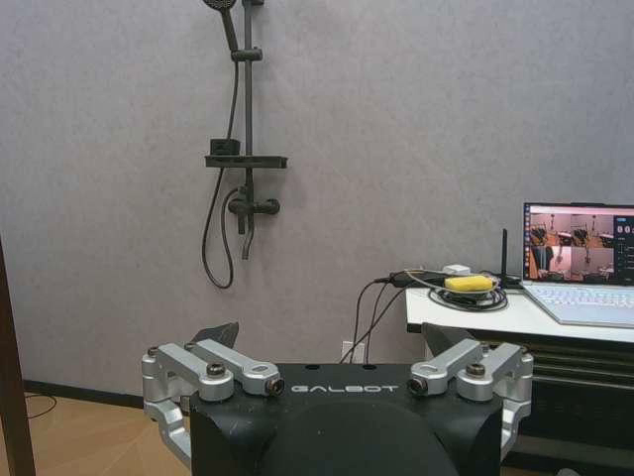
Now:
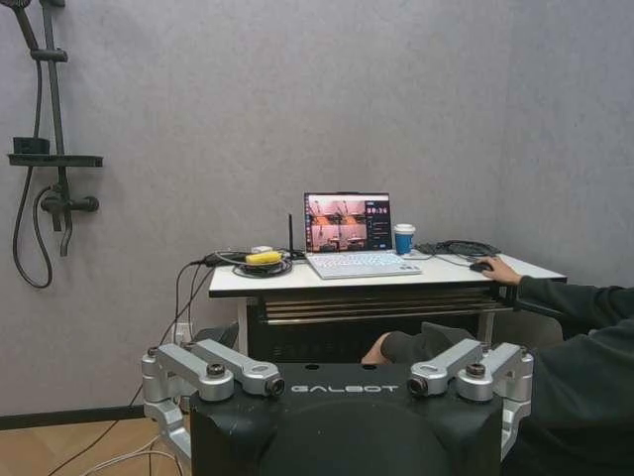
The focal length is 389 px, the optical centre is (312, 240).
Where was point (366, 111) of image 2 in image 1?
[618, 92]
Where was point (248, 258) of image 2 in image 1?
[448, 282]
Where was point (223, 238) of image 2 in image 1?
[408, 251]
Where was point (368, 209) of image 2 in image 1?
[618, 227]
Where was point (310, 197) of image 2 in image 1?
[532, 209]
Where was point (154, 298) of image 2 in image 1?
[326, 311]
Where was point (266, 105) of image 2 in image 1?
[475, 93]
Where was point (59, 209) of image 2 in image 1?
[244, 211]
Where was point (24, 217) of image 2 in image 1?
[213, 218]
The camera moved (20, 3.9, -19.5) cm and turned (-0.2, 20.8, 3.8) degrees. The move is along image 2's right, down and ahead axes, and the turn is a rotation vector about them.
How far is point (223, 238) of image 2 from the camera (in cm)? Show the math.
In image 1: (408, 251)
Lens distortion: small
With the camera's turn undone = (408, 251) rotated by (0.2, -20.8, -3.8) degrees = (265, 248)
Shift in x = 265 - 223 = 42 px
Pixels from centre = 265 - 312 = -47 px
Depth = (focal length × move right - pixels from centre × move ahead) / shift = (389 × 20 - (-47) × (-19.5)) / 42 = (7780 - 916.5) / 42 = 6863.5 / 42 = 163.4 cm
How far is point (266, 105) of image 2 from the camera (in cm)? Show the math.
In image 1: (475, 93)
Lens distortion: small
With the camera's turn undone = (475, 93) rotated by (0.2, -20.8, -3.8) degrees = (316, 97)
Shift in x = 316 - 266 = 50 px
Pixels from centre = 316 - 312 = 4 px
Depth = (focal length × move right - pixels from centre × move ahead) / shift = (389 × 20 - 4 × (-19.5)) / 50 = (7780 - (-78)) / 50 = 7858 / 50 = 157.2 cm
